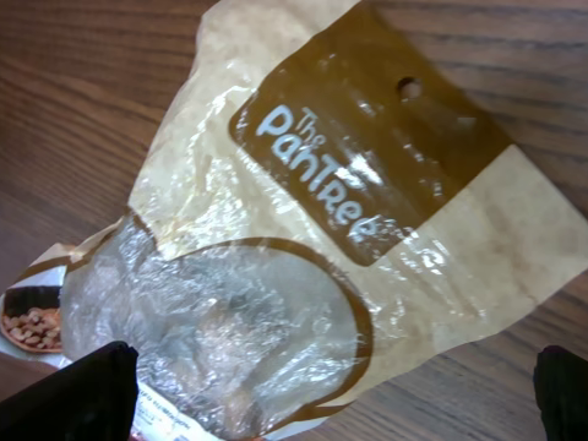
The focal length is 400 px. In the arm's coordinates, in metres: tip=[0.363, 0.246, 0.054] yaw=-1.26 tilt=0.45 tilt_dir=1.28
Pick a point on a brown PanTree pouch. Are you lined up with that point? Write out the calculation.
Brown PanTree pouch: at (347, 233)
Spot straight below the gripper: (397, 293)
Error right in the picture: about -0.016 m
Error up in the picture: about 0.022 m
Picture right, in the arm's axes = (cos(yaw), sin(yaw)) = (cos(-1.26), sin(-1.26)) = (0.306, -0.952)
Picture up, in the arm's axes = (-sin(yaw), cos(yaw)) = (0.952, 0.306)
Move = error right * picture right + error up * picture up = -0.016 * (0.306, -0.952) + 0.022 * (0.952, 0.306) = (0.016, 0.022) m
New position = tip + move = (0.363, 0.246) + (0.016, 0.022) = (0.379, 0.268) m
Length of the move = sqrt(0.016^2 + 0.022^2) = 0.027 m
Lined up (within 0.02 m)? 0.027 >= 0.02, so no
